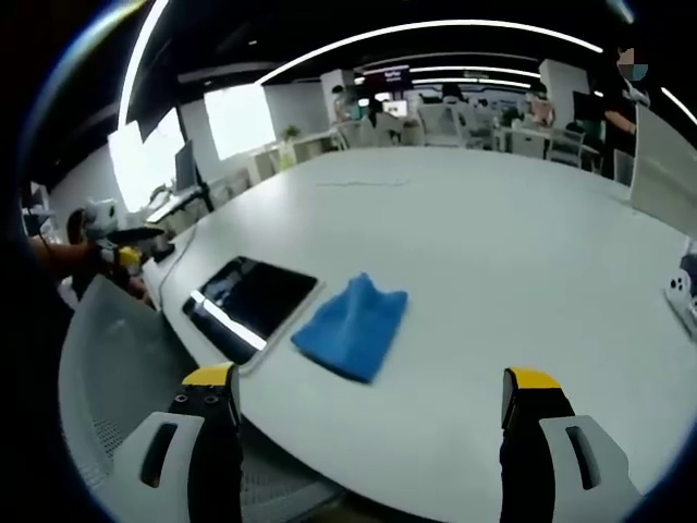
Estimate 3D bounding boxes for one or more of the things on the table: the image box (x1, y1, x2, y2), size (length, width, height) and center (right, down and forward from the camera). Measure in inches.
1. blue cloth: [291, 273, 407, 382]; [4.2, 3.5, 0.7]; [0.3, 2.5, 9.0] in

